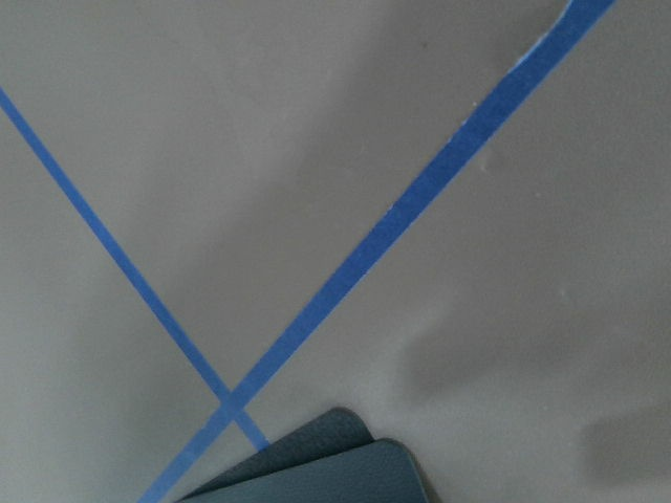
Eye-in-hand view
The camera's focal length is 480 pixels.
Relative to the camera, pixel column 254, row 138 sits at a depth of 21.5 cm.
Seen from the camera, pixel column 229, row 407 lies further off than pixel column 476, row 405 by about 6.6 cm.
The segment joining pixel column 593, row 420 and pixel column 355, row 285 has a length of 9.9 cm.
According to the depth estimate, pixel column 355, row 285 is 20.3 cm from the camera.
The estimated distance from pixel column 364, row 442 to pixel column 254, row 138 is 14.4 cm.
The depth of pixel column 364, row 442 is 21.6 cm.
